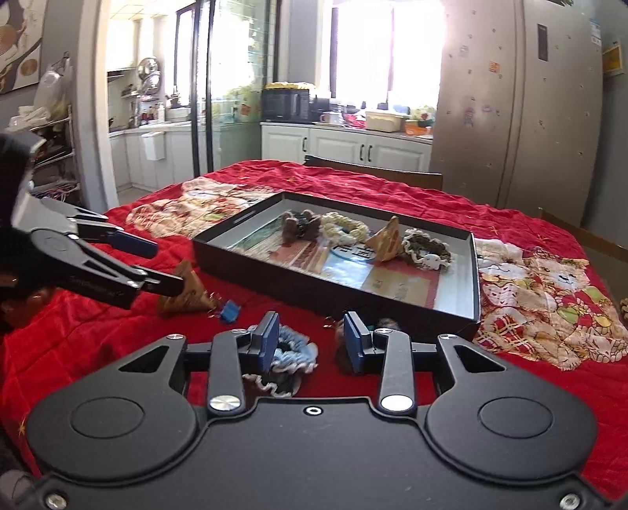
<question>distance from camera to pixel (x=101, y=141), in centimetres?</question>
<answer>114</answer>
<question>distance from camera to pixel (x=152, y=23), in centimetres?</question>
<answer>265</answer>
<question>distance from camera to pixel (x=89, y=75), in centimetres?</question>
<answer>94</answer>
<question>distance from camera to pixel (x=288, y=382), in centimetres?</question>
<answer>19</answer>
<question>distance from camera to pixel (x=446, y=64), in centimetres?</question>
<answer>110</answer>
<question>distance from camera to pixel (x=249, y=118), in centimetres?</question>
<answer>219</answer>
